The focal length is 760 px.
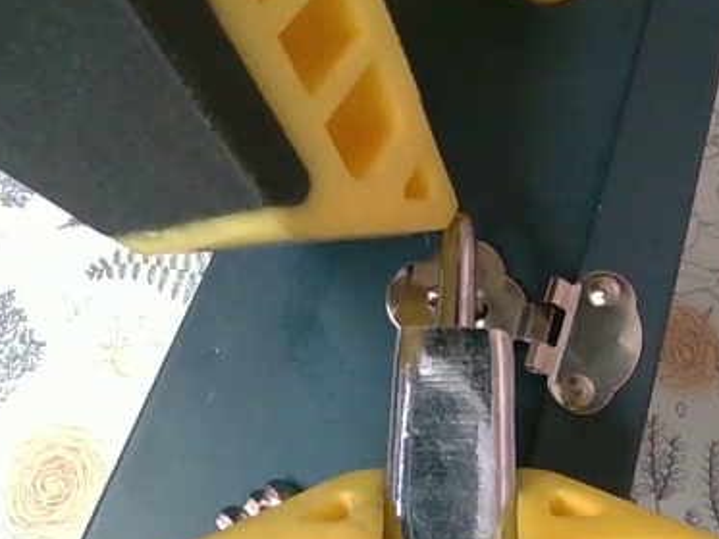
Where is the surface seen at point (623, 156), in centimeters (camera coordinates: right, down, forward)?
(4.6, -2.0, 12.6)

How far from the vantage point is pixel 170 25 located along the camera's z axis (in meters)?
0.055

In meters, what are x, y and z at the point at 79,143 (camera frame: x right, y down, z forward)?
(-0.027, -0.012, 0.075)

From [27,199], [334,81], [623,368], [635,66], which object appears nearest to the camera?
[334,81]

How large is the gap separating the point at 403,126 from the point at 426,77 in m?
0.062

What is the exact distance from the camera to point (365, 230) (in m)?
0.082

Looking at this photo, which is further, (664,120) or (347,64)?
(664,120)

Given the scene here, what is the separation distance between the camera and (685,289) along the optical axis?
24.2cm

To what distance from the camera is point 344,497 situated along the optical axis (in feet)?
0.281

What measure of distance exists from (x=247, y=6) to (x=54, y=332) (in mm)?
233

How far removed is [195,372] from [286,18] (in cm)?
7.7

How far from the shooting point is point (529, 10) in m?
0.141

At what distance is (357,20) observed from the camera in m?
0.071

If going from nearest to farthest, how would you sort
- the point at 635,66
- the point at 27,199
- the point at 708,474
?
the point at 635,66
the point at 708,474
the point at 27,199

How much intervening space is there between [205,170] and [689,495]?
206 mm

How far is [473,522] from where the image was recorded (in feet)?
0.266

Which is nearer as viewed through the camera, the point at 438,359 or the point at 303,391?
the point at 438,359

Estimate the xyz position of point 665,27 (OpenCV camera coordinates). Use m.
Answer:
(0.057, -0.045, 0.134)

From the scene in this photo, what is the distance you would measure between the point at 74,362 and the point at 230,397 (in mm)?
158

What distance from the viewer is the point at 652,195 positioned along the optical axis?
0.405 ft

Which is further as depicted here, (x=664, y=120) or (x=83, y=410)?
(x=83, y=410)

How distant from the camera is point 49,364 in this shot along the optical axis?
0.265m

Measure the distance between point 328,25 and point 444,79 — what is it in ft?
0.238
